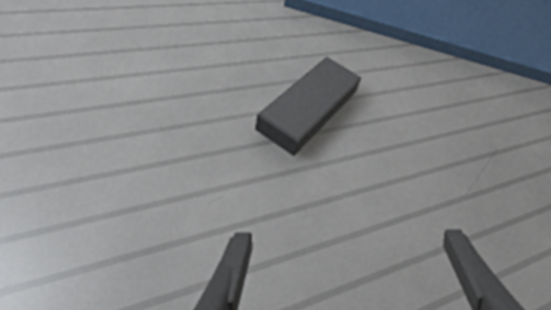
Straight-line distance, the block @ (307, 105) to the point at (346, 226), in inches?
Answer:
3.3 in
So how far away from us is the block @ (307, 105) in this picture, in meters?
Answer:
0.264 m
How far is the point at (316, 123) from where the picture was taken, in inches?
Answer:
10.1 in
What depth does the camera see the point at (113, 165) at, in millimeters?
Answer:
241 mm
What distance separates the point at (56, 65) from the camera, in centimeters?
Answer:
28.0 cm
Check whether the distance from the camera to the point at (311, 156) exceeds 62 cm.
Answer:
nope
